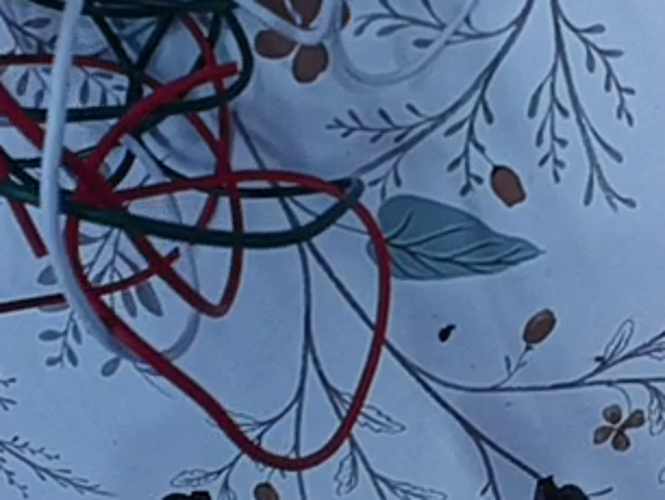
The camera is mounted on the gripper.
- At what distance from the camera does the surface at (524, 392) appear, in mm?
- 152 mm
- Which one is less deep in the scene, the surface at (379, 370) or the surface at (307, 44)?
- the surface at (307, 44)
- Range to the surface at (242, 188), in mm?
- 139 mm
